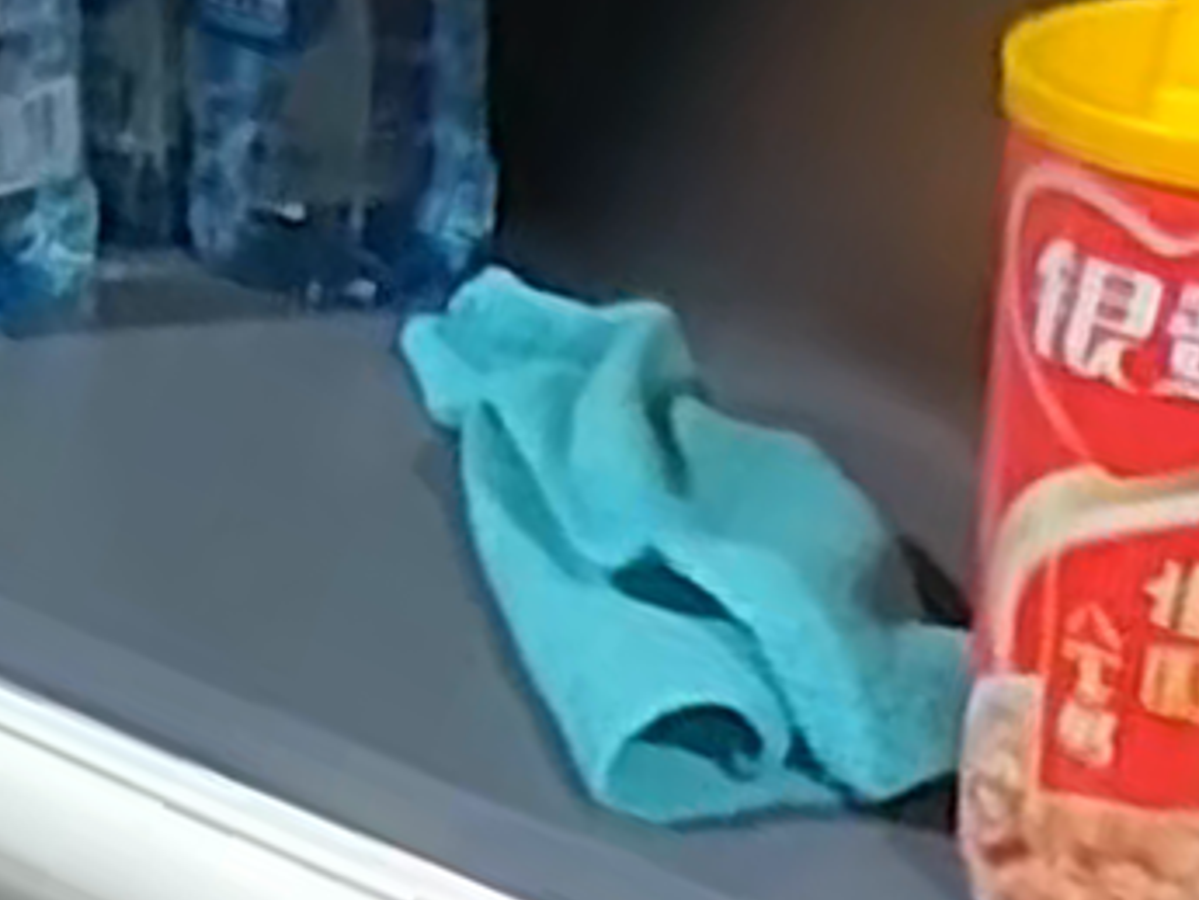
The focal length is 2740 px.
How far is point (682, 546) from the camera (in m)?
0.45
